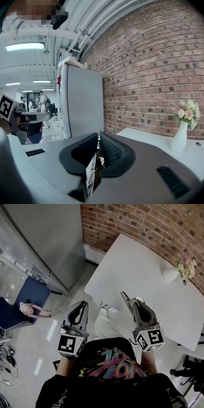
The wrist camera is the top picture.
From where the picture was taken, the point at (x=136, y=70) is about 22.5 in away.
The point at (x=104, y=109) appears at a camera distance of 40.1 in.
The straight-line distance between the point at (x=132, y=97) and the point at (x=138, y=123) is 11.5 in.
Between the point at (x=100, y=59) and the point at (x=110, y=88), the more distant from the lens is the point at (x=100, y=59).
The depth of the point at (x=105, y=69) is 37.2 in.
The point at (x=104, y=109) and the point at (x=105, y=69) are 26.3 in apart.
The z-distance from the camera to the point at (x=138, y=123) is 23.0 in.
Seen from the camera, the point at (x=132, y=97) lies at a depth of 25.0 in.
